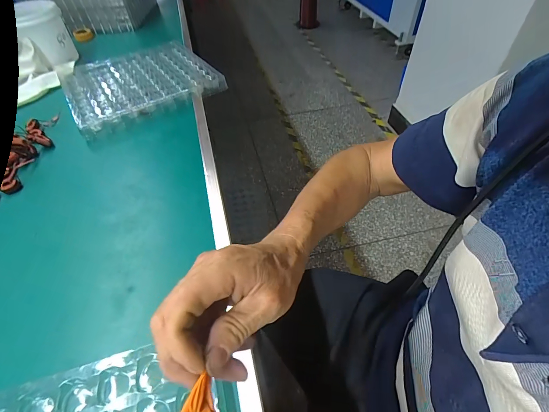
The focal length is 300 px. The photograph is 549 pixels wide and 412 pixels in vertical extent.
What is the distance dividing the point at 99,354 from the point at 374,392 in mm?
337

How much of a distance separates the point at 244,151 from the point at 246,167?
8.7 cm

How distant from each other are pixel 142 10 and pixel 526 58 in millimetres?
1248

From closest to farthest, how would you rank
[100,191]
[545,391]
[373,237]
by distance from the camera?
[545,391] < [100,191] < [373,237]

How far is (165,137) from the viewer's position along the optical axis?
21.20 inches

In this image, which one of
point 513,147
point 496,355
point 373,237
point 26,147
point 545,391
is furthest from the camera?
point 373,237

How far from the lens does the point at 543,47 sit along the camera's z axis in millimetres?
1035

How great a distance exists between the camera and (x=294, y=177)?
1.471m

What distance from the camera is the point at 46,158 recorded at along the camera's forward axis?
0.513 metres

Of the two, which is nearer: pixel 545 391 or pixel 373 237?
pixel 545 391

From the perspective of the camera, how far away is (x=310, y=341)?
1.469 feet

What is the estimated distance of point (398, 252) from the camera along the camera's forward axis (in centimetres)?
117.8

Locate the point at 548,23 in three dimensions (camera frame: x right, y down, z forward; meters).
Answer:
(0.907, -0.603, 0.982)

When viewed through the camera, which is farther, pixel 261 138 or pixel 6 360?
pixel 261 138

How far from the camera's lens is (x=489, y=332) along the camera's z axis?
202 mm

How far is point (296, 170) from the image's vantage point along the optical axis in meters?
1.504

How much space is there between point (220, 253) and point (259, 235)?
90.7 centimetres

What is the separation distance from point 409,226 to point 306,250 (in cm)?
113.2

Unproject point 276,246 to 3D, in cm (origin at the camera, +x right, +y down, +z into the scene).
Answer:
(0.2, 3.3, 24.5)

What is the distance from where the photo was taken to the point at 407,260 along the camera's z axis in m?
1.152

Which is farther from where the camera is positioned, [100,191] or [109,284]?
[100,191]

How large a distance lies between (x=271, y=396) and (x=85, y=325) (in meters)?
0.265

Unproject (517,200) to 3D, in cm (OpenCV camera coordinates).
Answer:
(16.7, -0.4, 20.3)
